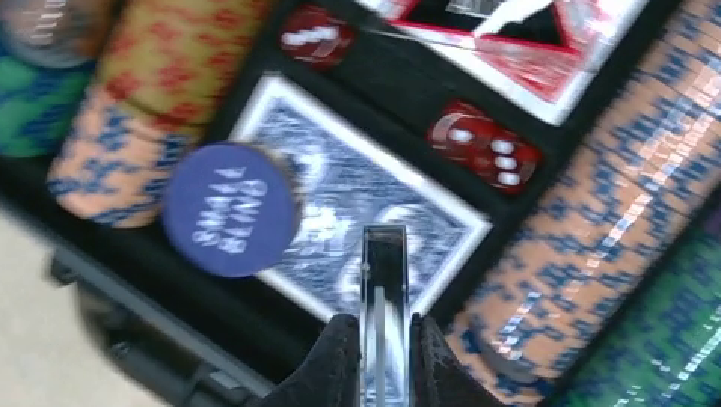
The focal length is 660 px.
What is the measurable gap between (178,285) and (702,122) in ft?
0.577

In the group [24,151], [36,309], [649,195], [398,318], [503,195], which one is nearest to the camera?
[398,318]

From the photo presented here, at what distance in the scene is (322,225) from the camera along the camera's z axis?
0.227 m

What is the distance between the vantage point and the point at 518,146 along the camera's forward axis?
21.3 cm

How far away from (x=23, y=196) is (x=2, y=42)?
0.052m

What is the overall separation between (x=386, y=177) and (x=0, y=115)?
5.27 inches

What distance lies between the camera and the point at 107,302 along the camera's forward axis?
0.249m

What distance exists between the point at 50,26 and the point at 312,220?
10.7 centimetres

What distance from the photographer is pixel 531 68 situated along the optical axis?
8.06 inches

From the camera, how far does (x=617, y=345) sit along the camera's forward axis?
20.6 centimetres

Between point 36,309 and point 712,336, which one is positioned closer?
point 712,336

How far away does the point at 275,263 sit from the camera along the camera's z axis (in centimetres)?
23.0

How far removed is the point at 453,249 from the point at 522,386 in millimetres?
50

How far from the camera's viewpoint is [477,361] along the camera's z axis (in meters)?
0.211

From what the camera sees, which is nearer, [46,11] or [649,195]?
[649,195]

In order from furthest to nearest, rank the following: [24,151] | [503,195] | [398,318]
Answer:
1. [24,151]
2. [503,195]
3. [398,318]

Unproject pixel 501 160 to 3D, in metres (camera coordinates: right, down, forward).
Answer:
(0.047, -0.014, 0.214)

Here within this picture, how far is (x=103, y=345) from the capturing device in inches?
10.53

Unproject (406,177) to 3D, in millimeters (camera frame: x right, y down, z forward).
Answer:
(16, -9, 220)

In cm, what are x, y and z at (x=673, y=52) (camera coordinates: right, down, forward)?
(9.0, -4.3, 18.3)

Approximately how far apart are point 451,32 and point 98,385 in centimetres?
22.4

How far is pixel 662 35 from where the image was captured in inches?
7.52

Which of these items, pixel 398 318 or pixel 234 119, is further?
pixel 234 119
